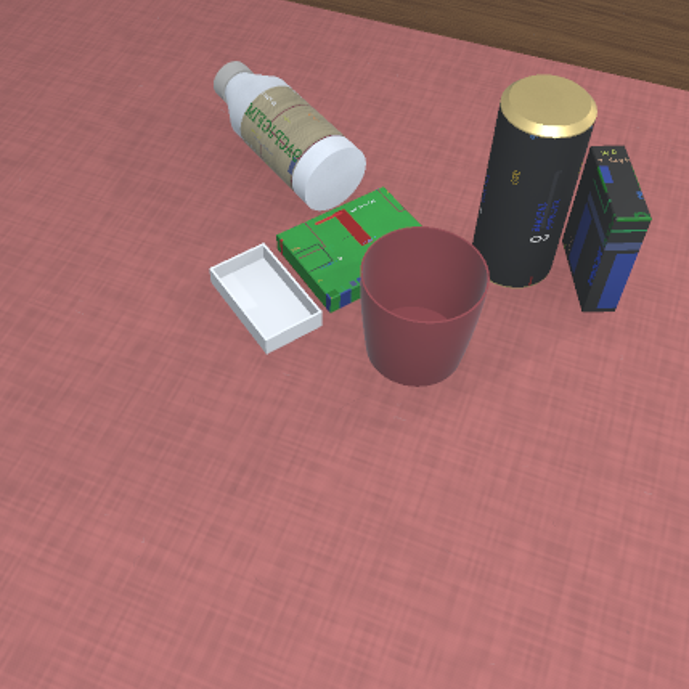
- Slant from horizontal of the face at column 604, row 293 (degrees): 90
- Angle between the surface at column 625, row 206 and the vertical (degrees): 90
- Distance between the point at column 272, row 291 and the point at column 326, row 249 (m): 0.04
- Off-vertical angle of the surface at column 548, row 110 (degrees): 90
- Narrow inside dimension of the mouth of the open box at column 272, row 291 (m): 0.04
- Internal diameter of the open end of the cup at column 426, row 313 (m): 0.07
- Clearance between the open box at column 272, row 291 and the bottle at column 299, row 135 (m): 0.04
